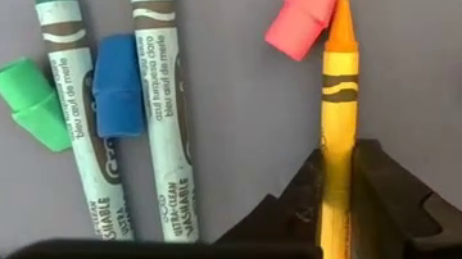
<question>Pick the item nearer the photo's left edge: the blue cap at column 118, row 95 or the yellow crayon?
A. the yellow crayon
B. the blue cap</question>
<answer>B.</answer>
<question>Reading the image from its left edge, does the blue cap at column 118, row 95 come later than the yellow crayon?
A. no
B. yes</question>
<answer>A.</answer>
